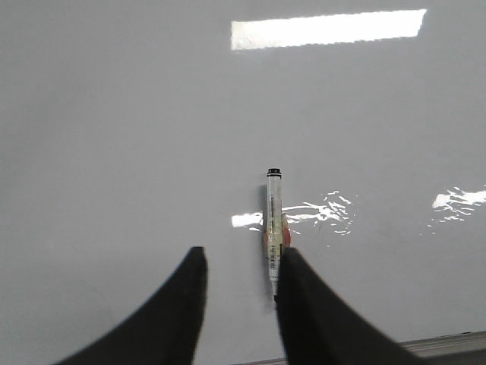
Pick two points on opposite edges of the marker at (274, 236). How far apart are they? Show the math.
Actual span ≈ 13.6 cm
Edges: (274, 168), (274, 298)
Span in the image = 298 - 168 = 130 px
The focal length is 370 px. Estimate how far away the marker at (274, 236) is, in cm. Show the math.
Depth = focal length * actual span / span in the image = 370 * 13.6 / 130 = 38.7 cm
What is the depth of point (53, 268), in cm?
38.8
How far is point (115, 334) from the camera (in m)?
0.068
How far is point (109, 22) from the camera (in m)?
0.440
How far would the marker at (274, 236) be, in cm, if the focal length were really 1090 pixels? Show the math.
Depth = focal length * actual span / span in the image = 1090 * 13.6 / 130 = 114.0 cm
